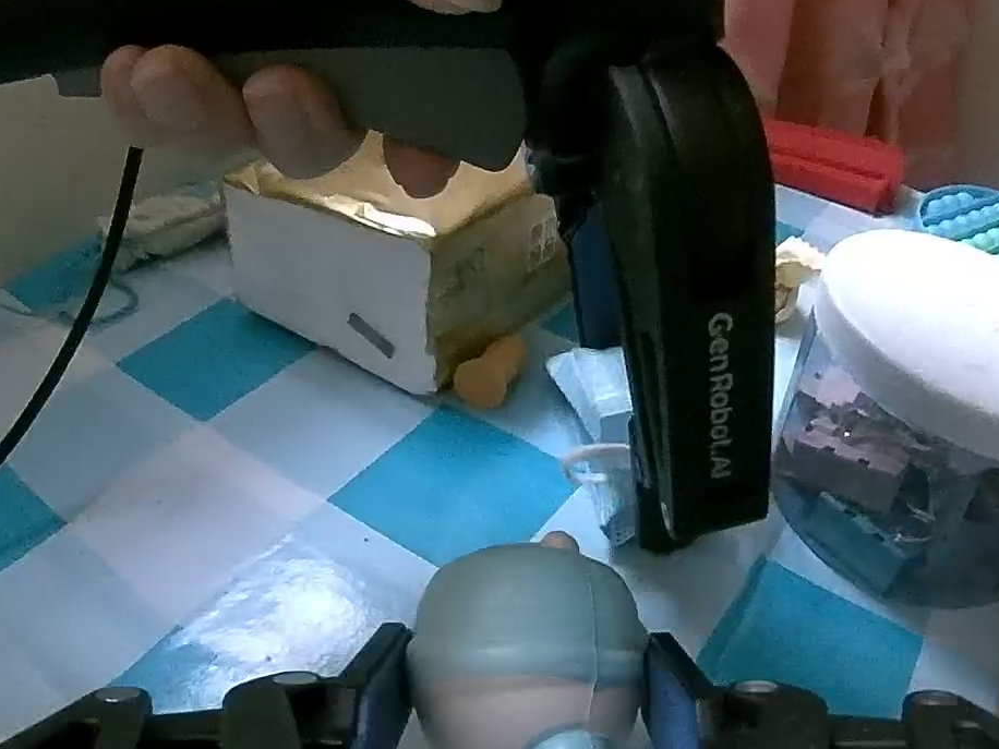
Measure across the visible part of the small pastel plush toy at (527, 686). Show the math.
Physical span ≈ 4.2 cm
Opposite edges: (422, 726), (646, 642)
Span in the image = √((646 - 422)² + (726 - 642)²) = 239 px
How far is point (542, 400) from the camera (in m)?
0.26
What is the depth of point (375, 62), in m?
0.12
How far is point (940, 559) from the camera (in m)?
0.20
